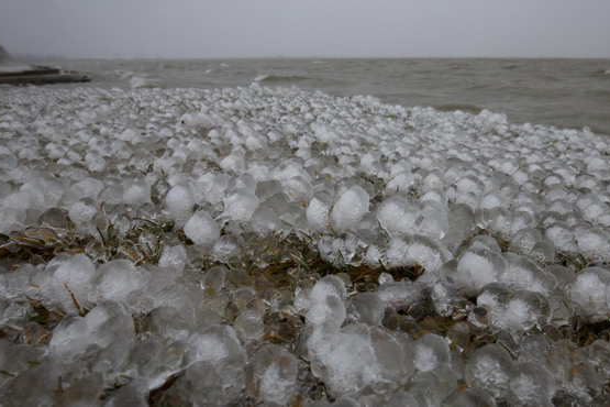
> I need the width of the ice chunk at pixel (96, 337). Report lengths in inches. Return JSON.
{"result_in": 3.1}
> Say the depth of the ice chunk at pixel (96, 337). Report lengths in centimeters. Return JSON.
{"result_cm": 42.6}
